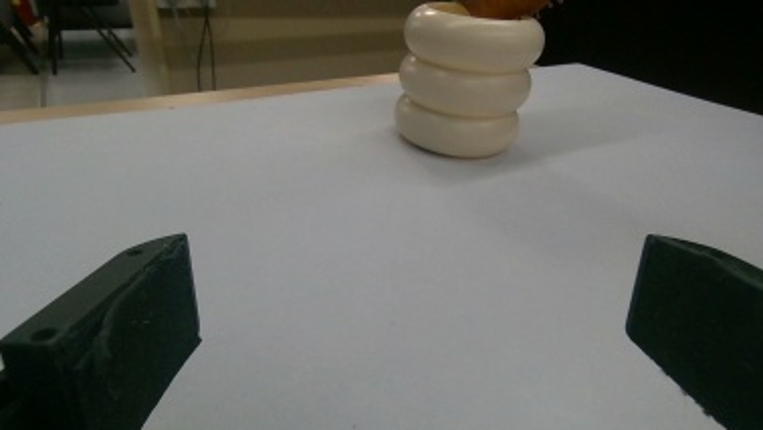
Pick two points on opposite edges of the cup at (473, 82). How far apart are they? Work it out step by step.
Real size ≈ 9.7 cm
Endpoints: (400, 69), (527, 93)
Size in pixels = √((527 - 400)² + (93 - 69)²) = 129 px
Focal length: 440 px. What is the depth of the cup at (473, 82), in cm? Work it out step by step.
Distance from the camera = focal length × real size / size in pixels = 440 × 9.7 / 129 = 33.1 cm
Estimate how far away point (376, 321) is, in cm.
19.6
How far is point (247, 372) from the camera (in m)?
0.169
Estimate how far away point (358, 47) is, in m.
1.662
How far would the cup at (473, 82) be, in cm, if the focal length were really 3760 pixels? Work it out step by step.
Distance from the camera = focal length × real size / size in pixels = 3760 × 9.7 / 129 = 282.7 cm
